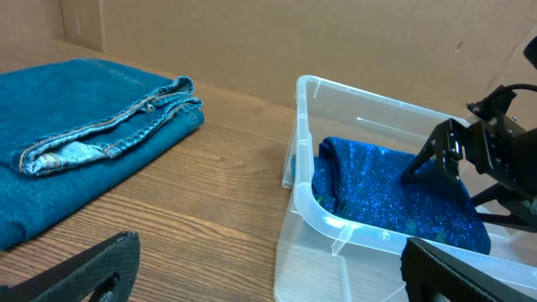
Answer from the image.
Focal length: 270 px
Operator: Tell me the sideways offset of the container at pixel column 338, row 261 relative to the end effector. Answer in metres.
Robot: 0.045 m to the right.
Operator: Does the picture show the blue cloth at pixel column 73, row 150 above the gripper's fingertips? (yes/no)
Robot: Yes.
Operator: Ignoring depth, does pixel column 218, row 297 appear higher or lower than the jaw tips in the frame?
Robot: Lower.
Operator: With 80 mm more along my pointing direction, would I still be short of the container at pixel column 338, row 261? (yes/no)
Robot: No.
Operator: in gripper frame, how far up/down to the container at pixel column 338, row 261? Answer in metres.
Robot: 0.068 m down.
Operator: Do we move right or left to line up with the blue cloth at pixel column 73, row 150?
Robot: Left.
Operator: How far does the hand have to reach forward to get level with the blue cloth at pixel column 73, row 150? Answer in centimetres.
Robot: 16.8 cm.
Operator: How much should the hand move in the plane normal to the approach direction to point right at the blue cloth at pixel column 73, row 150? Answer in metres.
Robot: 0.193 m to the left, then 0.044 m down.
